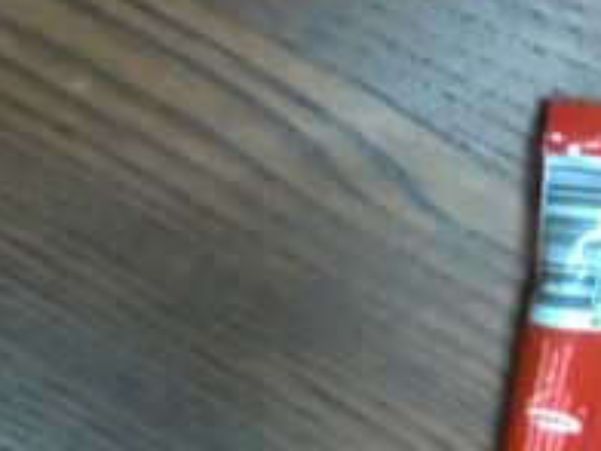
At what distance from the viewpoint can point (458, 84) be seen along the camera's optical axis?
0.200 meters

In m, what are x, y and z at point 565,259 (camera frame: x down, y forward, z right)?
(0.007, 0.198, 0.050)

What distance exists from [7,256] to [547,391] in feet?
0.369

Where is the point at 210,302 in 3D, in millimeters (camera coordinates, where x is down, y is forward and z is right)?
(16, 205, -19)

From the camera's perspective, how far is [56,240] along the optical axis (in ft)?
0.657

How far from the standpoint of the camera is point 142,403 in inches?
8.17

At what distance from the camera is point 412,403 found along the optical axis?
0.692 feet

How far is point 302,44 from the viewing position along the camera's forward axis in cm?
19.7

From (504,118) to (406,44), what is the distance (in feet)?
0.079

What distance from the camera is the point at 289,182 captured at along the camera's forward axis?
7.91 inches

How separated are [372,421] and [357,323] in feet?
0.072

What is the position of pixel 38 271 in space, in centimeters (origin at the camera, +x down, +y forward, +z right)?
(0.9, 20.1, -5.4)

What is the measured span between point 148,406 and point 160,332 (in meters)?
0.017

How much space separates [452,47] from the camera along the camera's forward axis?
0.652ft

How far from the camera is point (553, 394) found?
0.202m

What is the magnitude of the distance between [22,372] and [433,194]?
0.092 meters

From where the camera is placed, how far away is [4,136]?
0.643ft
